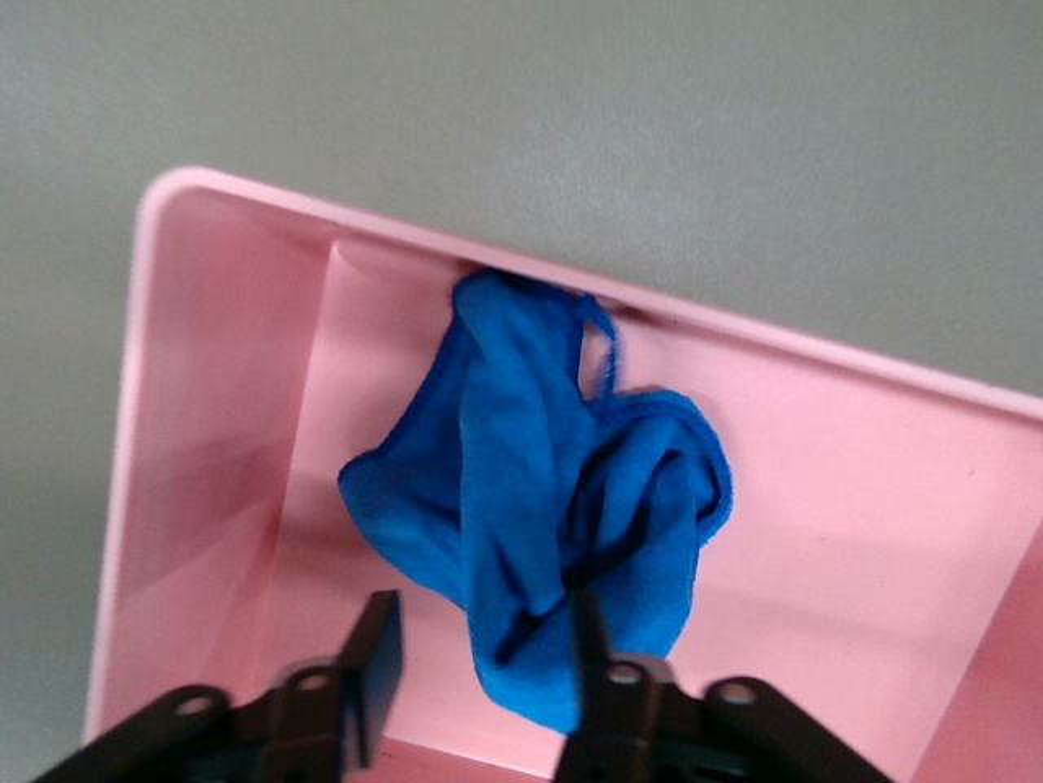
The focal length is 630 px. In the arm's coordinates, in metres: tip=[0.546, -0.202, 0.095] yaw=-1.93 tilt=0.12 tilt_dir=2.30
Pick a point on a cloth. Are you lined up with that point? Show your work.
Cloth: at (512, 493)
Where the gripper would land: (493, 572)
Gap right in the image ~ 0.006 m
Gap up in the image ~ 0.019 m
Image right, in the arm's axes = (cos(yaw), sin(yaw)) = (cos(-1.93), sin(-1.93)) = (-0.352, -0.936)
Image up, in the arm's axes = (-sin(yaw), cos(yaw)) = (0.936, -0.352)
Move = gap right * image right + gap up * image up = 0.006 * (-0.352, -0.936) + 0.019 * (0.936, -0.352) = (0.016, -0.012) m
Target = tip + move = (0.546, -0.202) + (0.016, -0.012) = (0.562, -0.214) m
Length of the move = sqrt(0.016**2 + (-0.012)**2) = 0.02000 m
Lined up (within 0.02 m)? 0.02000 >= 0.02, so no
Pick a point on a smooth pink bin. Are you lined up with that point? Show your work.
Smooth pink bin: at (287, 318)
Where the gripper would land: (493, 572)
Gap right in the image ~ -0.073 m
Gap up in the image ~ 0.073 m
Image right, in the arm's axes = (cos(yaw), sin(yaw)) = (cos(-1.93), sin(-1.93)) = (-0.352, -0.936)
Image up, in the arm's axes = (-sin(yaw), cos(yaw)) = (0.936, -0.352)
Move = gap right * image right + gap up * image up = -0.073 * (-0.352, -0.936) + 0.073 * (0.936, -0.352) = (0.094, 0.043) m
Target = tip + move = (0.546, -0.202) + (0.094, 0.043) = (0.640, -0.159) m
Length of the move = sqrt(0.094**2 + 0.043**2) = 0.103 m
Lined up (within 0.02 m)? 0.103 >= 0.02, so no
